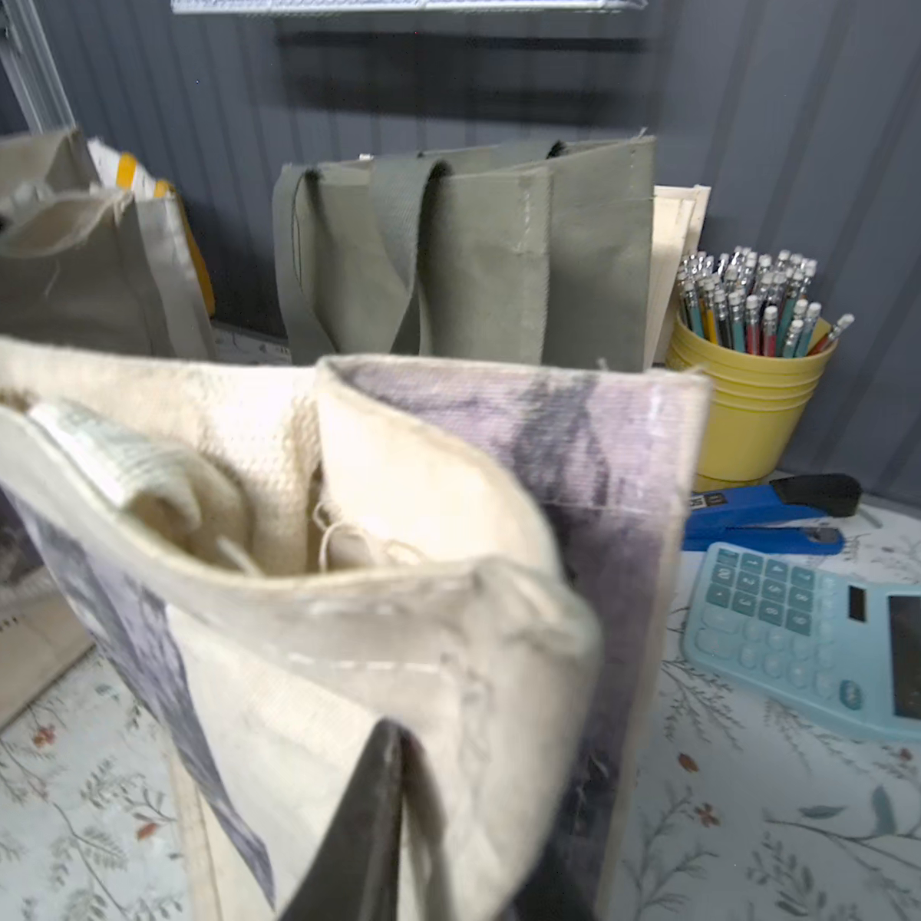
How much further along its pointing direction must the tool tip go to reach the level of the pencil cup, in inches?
12.1 in
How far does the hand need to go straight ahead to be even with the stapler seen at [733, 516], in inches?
11.8 in
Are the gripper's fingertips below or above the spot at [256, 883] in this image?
Above
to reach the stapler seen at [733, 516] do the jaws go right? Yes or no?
Yes
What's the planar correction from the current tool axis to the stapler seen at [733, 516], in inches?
Right: 9.4 in, down: 5.8 in
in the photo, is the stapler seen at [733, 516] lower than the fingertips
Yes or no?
No
